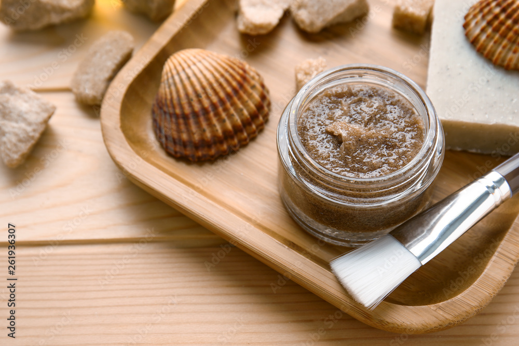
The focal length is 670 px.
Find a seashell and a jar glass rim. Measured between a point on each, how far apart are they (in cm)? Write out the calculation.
Seashell: at (208, 105), depth: about 26.5 cm
Jar glass rim: at (360, 69), depth: about 23.9 cm
Offset across the image: about 5.7 cm
Depth offset = 26.5 - 23.9 = 2.6 cm
Straight-line distance = sqrt(offset across the image^2 + depth offset^2) = sqrt(5.7^2 + 2.6^2) = 6.3 cm
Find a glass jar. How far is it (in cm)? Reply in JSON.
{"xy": [355, 195], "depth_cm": 22.1}
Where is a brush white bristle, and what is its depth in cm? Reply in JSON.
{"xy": [374, 270], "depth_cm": 22.2}
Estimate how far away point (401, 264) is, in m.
0.224
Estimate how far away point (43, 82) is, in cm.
29.6
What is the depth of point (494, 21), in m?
0.257
